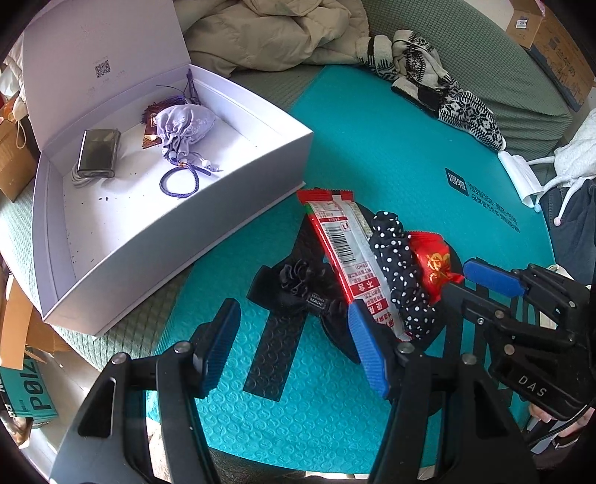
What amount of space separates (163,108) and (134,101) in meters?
0.054

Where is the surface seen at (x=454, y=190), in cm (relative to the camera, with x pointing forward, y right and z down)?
(29.1, 25.1, -7.9)

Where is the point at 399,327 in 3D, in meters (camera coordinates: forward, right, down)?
(0.177, 0.092, 0.077)

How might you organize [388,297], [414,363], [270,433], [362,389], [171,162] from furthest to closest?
1. [171,162]
2. [388,297]
3. [362,389]
4. [270,433]
5. [414,363]

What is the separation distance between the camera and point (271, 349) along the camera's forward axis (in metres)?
0.164

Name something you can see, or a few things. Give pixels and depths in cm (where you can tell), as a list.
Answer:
- long red-and-white snack packet (347, 254): 19.1 cm
- open white box (231, 208): 17.6 cm
- dark card case (99, 153)
- lilac pouch (182, 125): 21.2 cm
- black bow hair clip (301, 286): 17.6 cm
- black polka-dot scrunchie (398, 274): 17.5 cm

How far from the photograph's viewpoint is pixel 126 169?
21.8 centimetres

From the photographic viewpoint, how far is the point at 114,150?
19.4cm

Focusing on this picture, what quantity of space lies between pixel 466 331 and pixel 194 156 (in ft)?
1.218

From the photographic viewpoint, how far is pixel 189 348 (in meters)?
0.073

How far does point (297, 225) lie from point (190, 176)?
0.419ft

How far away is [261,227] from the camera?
0.692 feet

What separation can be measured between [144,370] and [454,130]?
64.9cm

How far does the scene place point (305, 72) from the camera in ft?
1.322

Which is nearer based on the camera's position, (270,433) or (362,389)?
(270,433)

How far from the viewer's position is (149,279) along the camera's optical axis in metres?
0.152

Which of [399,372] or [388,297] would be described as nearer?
[399,372]

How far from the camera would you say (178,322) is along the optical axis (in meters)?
0.160
